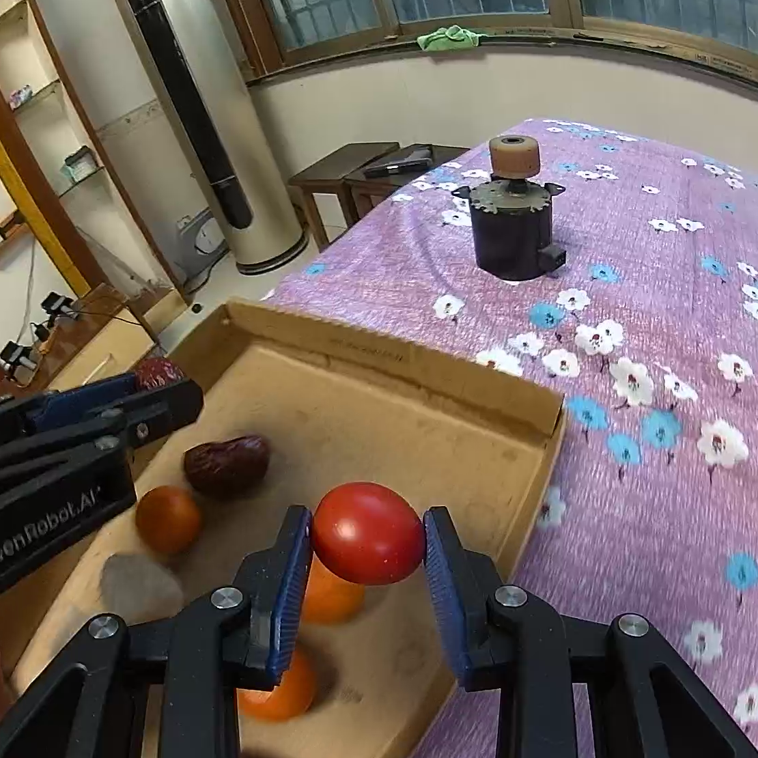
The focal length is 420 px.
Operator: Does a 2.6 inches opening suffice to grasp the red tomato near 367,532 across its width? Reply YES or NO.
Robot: YES.
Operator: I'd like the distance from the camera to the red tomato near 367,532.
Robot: 4.1 inches.
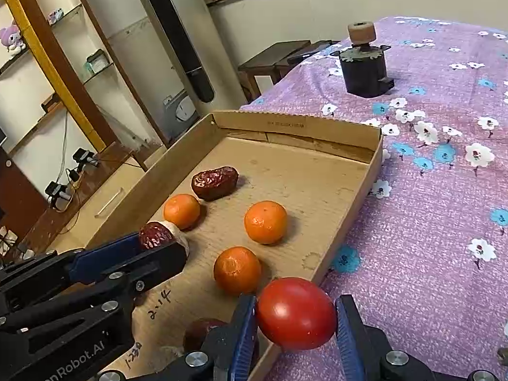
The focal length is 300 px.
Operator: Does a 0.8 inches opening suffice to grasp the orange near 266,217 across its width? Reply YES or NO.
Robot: NO.
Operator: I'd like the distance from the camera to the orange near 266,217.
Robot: 8.4 inches.
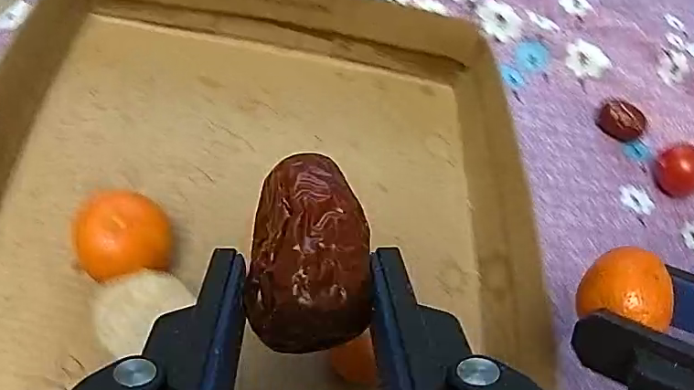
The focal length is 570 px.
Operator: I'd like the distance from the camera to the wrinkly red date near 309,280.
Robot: 4.2 inches.
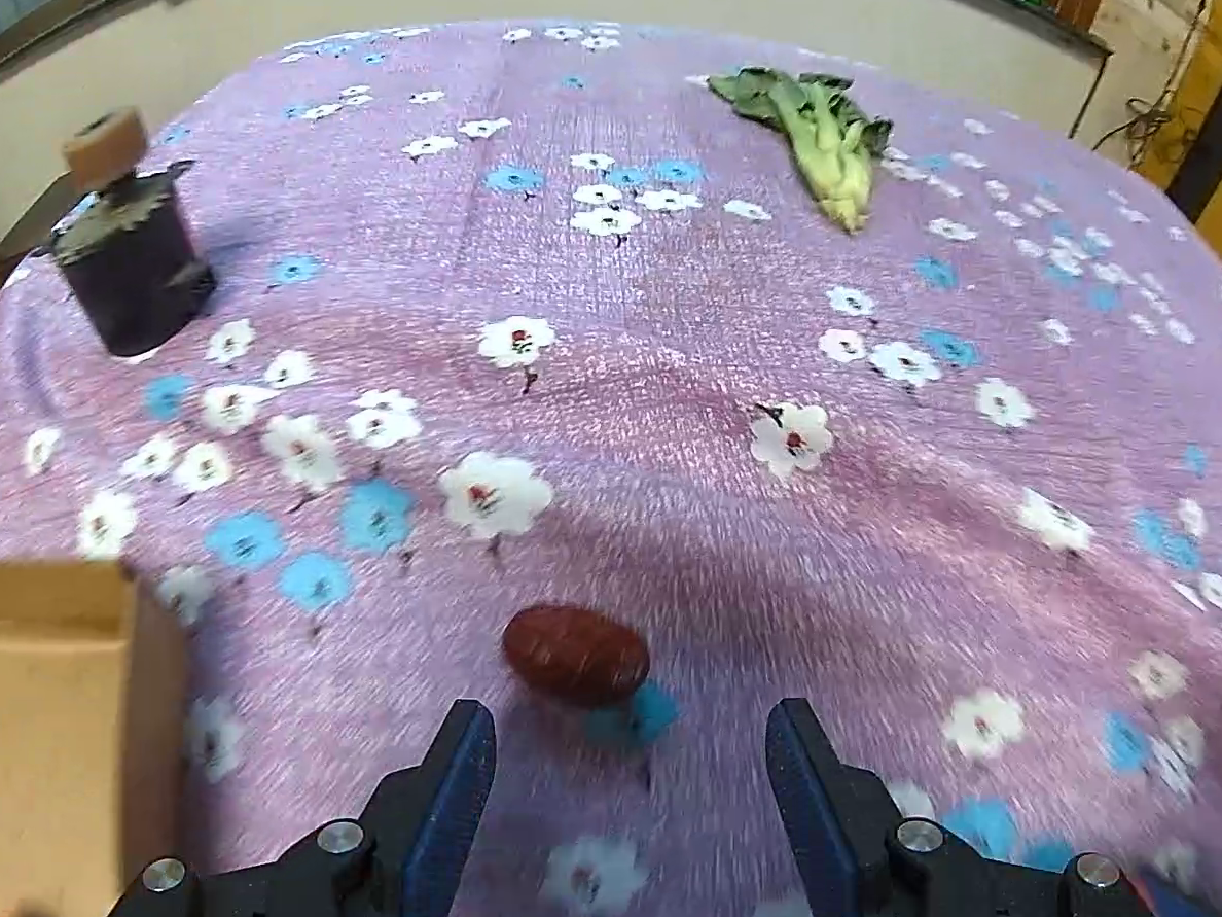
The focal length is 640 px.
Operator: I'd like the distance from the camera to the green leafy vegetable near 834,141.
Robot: 10.1 inches.
